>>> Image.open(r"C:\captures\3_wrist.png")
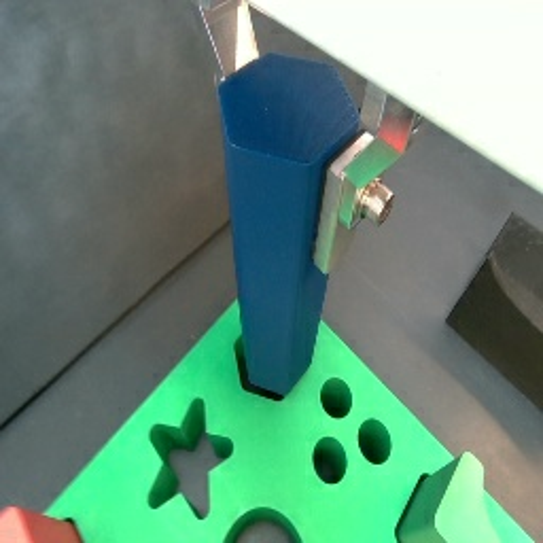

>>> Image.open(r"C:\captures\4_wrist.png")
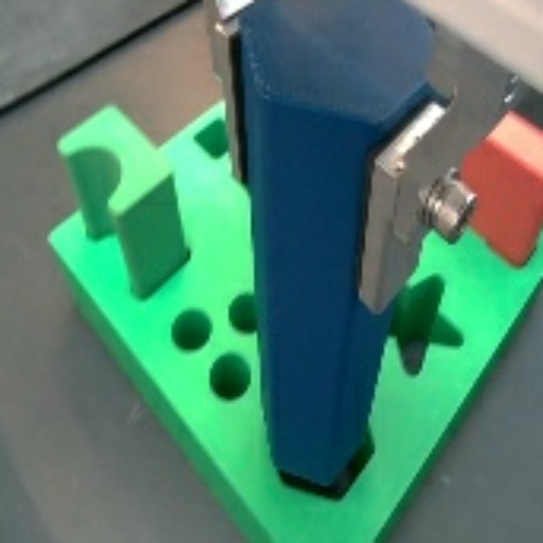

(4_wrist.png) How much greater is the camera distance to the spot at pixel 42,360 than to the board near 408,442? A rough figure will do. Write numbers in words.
Nine centimetres
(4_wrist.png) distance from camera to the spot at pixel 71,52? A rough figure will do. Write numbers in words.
Forty-seven centimetres
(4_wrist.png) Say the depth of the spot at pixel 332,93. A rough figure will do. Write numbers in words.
Twelve centimetres
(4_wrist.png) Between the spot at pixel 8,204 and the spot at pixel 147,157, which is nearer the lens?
The spot at pixel 147,157
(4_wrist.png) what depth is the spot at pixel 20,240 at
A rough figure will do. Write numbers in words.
Thirty-eight centimetres
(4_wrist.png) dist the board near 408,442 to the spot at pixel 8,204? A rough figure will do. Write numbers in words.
Thirty-three centimetres
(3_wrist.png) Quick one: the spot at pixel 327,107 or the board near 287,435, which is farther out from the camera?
The board near 287,435
